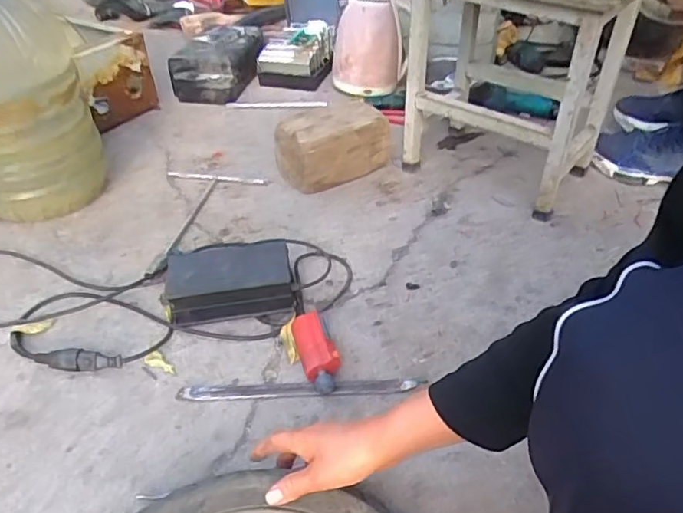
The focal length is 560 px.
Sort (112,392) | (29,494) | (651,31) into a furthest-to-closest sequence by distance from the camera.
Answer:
(651,31), (112,392), (29,494)

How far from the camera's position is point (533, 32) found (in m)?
1.46

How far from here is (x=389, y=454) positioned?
47.4 cm

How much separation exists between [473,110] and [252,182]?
15.84 inches

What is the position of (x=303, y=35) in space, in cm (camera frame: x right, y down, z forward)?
(-8.3, -50.2, 132.6)

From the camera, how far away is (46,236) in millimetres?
891

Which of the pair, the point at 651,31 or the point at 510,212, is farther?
the point at 651,31

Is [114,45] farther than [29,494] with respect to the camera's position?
Yes

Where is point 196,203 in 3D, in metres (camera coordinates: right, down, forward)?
(-0.245, -0.088, 0.972)

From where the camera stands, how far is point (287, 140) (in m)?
0.97

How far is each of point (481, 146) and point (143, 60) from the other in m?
0.71

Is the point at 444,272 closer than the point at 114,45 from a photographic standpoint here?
Yes

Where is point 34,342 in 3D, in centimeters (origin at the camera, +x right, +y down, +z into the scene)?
(-39.5, 11.2, 73.1)

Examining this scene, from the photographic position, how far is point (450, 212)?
975 mm

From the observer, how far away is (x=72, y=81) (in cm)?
86.7

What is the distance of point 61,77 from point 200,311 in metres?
0.41

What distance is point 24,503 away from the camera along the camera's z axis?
22.50 inches

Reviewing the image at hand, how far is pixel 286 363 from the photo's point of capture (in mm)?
712

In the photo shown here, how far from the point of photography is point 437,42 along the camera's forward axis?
4.393 feet

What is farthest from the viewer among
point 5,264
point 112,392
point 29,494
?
point 5,264

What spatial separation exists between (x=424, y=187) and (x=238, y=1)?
89.1 centimetres

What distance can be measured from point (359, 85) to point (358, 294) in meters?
0.67

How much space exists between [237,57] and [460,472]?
1023 millimetres
